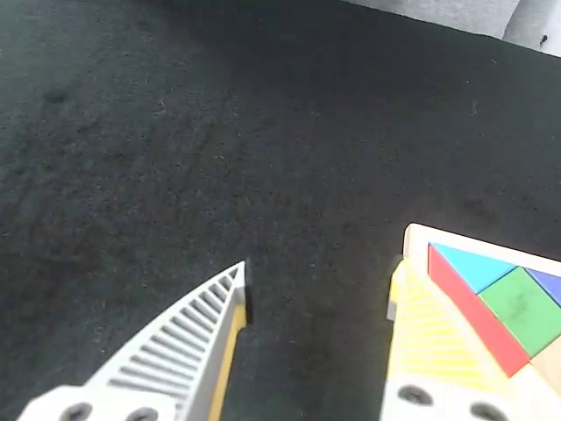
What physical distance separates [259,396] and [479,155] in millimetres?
210

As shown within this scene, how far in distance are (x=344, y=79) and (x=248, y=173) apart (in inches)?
4.70

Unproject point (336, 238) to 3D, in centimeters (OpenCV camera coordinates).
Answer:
(3.6, 1.8, 21.9)

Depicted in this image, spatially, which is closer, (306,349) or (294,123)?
(306,349)

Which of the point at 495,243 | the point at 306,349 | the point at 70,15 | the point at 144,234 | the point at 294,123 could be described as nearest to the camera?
the point at 306,349

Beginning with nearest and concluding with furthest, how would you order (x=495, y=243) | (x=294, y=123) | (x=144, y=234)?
(x=144, y=234)
(x=495, y=243)
(x=294, y=123)

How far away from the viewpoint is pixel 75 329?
17.5 centimetres

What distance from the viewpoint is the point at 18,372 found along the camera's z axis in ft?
0.533

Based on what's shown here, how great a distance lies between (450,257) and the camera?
0.215 meters

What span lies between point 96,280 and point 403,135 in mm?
209

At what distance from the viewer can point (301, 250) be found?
8.32 inches

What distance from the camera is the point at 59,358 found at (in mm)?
167

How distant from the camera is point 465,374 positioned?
3.32 inches

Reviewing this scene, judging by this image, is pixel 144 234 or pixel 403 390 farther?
pixel 144 234

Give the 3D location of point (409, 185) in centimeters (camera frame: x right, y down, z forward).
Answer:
(8.6, -1.2, 24.7)

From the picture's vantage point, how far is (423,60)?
0.325 meters

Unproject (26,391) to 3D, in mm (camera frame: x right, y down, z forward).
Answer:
(-98, 74, 159)

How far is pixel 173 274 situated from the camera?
7.64 inches

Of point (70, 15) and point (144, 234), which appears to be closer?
point (144, 234)

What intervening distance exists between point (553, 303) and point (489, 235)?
47 mm

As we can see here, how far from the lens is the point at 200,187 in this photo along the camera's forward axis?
226 millimetres

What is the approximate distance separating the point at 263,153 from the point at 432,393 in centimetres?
18.9

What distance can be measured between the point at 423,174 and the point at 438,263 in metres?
0.067
